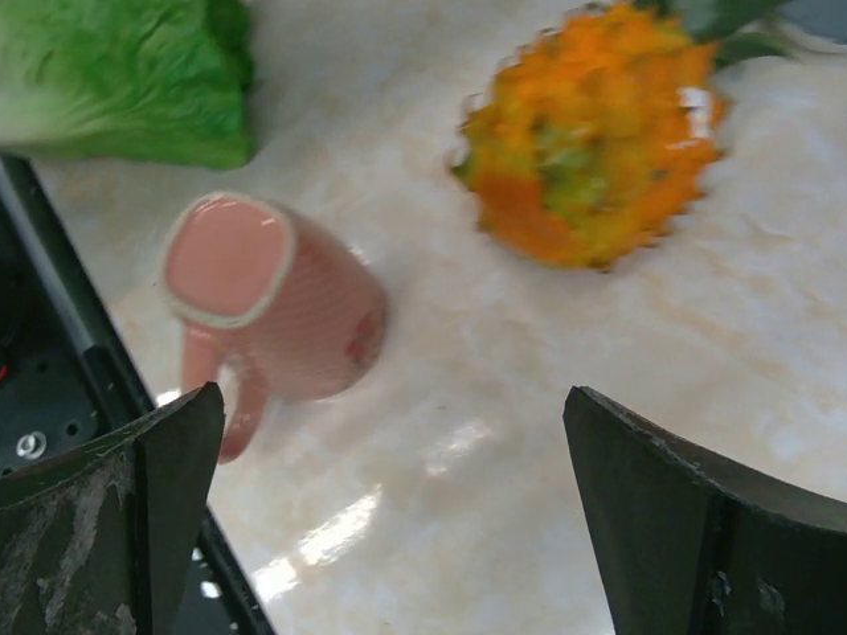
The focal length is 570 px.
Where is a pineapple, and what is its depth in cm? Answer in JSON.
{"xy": [589, 131], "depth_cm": 20.0}
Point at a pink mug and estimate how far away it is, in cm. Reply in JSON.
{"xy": [274, 296], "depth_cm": 19.8}
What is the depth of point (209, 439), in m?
0.14
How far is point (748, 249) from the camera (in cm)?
28.1
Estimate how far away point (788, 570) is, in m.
0.06
